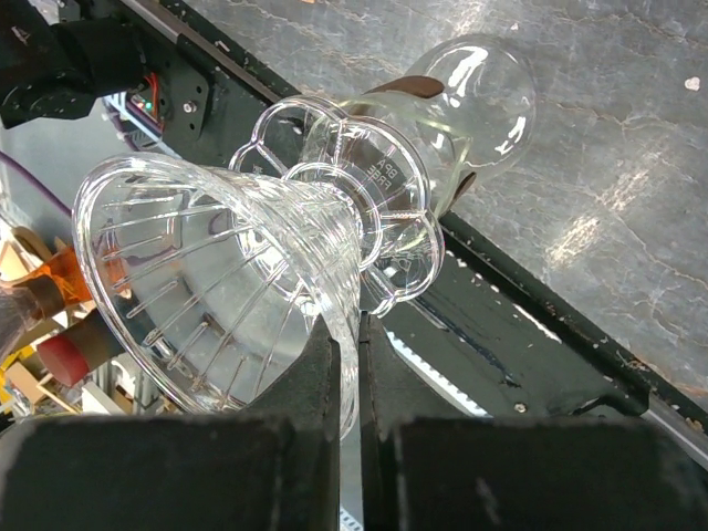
### Is it point x=166, y=196 or point x=269, y=282 that's closer to the camera?
A. point x=269, y=282
B. point x=166, y=196
B. point x=166, y=196

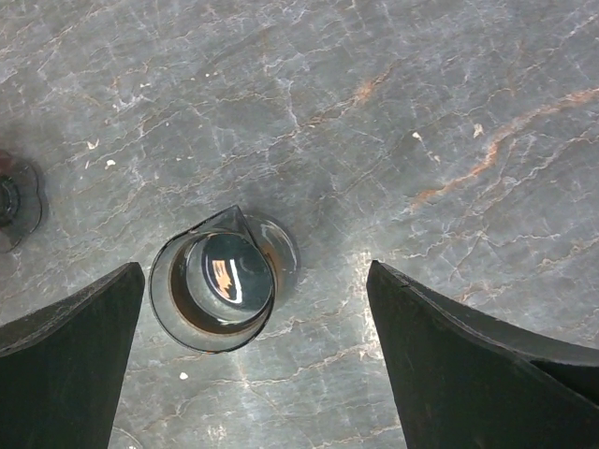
### Is it point x=490, y=372 or point x=108, y=187 that's closer to the camera?
A. point x=108, y=187
B. point x=490, y=372
B. point x=490, y=372

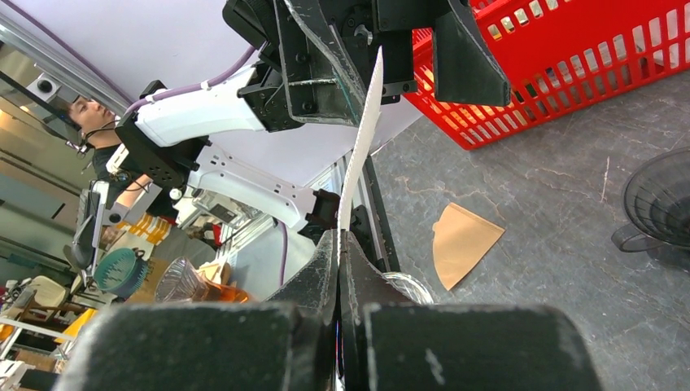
### Is it point x=486, y=24 or point x=387, y=51 that's closer to the camera?
A. point x=486, y=24
B. point x=387, y=51
B. point x=387, y=51

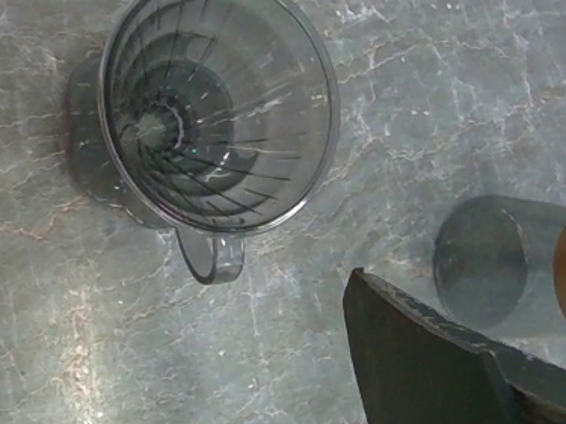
### Is it point x=532, y=122 or point x=494, y=406 that's closer to the camera?
A. point x=494, y=406
B. point x=532, y=122
A. point x=494, y=406

